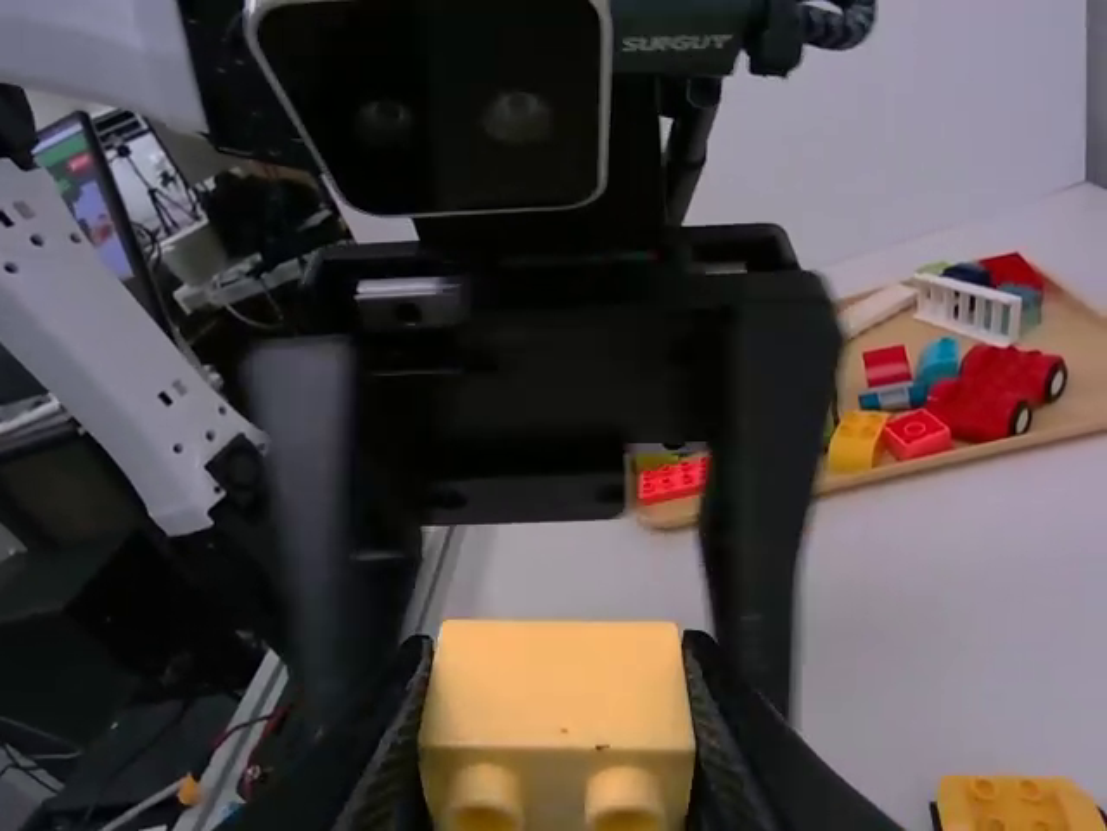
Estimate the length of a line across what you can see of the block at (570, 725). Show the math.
True span ≈ 3.1 cm
Edge pixels: (421, 725), (692, 725)
Span in the image = 692 − 421 = 271 px
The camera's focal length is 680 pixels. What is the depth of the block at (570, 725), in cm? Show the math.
Depth = focal length × true span ÷ span in the image = 680 × 3.1 ÷ 271 = 7.8 cm
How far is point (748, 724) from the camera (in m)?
0.066
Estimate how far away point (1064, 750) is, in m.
0.301
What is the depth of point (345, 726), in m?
0.067
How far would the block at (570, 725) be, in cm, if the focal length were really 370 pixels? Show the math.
Depth = focal length × true span ÷ span in the image = 370 × 3.1 ÷ 271 = 4.2 cm
